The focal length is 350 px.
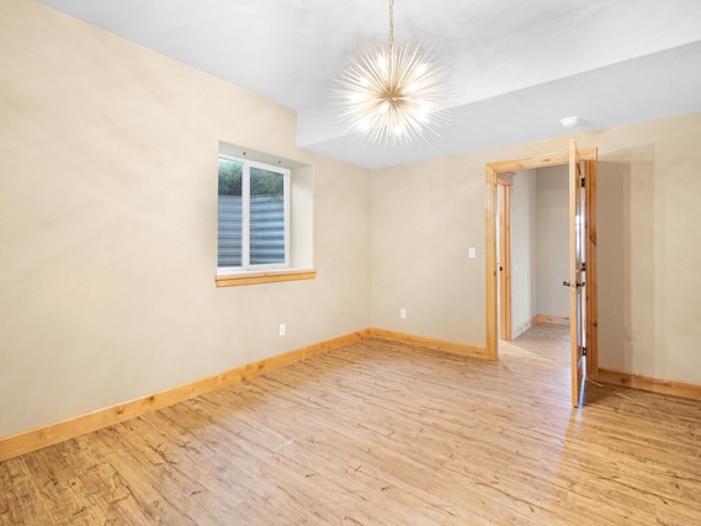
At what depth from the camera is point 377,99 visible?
1.78 meters

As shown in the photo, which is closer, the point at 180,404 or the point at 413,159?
the point at 180,404

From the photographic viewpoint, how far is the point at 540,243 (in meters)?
5.72

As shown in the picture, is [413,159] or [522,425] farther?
[413,159]

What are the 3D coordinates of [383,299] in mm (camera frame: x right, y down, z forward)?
(440, 486, 4582)

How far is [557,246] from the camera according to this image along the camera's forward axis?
5.56 m

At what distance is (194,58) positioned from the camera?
2.65m

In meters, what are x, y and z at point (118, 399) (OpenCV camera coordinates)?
(-1.58, 0.93, 2.40)

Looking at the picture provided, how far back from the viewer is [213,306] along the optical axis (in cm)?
297

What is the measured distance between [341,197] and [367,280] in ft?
3.79

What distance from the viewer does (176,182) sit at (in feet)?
8.89

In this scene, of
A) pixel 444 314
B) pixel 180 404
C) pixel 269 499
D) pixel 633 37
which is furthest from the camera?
pixel 444 314

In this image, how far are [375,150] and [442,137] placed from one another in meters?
0.79

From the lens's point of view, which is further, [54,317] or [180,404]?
[180,404]

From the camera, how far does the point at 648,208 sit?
9.46 feet

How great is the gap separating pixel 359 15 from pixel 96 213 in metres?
2.10

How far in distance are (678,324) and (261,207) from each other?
386 centimetres

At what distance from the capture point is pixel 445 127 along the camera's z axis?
10.0ft

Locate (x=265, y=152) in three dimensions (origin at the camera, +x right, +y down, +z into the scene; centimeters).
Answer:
(-81, -106, 334)

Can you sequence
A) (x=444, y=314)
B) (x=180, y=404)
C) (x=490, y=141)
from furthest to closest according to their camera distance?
(x=444, y=314), (x=490, y=141), (x=180, y=404)

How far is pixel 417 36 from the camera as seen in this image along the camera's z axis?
2.38m

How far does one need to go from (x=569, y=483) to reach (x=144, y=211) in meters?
3.06

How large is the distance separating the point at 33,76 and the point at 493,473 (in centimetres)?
339
